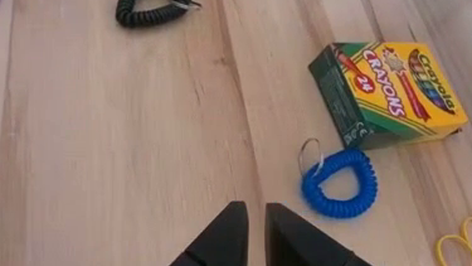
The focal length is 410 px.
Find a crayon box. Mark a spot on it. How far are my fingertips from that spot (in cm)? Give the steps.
Where the fingertips would meet: at (263, 217), depth ≈ 10.9 cm
Crayon box: at (393, 102), depth ≈ 27.3 cm
Ahead = object depth − fingertip depth = 27.3 − 10.9 = 16.4 cm
Right of the fingertips ≈ 10.3 cm
Down from the fingertips ≈ -4.9 cm
Distance = √(ahead² + right² + down²) = √(16.4² + 10.3² + (-4.9)²) = 20.0 cm
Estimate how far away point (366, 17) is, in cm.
35.6
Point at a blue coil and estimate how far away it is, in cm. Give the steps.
Position in the image: (348, 159)
Opposite edges: (326, 158), (355, 215)
Size in pixels = √((355 − 326)² + (215 − 158)²) = 64 px
True size ≈ 3.9 cm
Depth = focal length × true size / size in pixels = 410 × 3.9 / 64 = 25.0 cm
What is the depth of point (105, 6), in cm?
26.2
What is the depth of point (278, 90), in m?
0.281
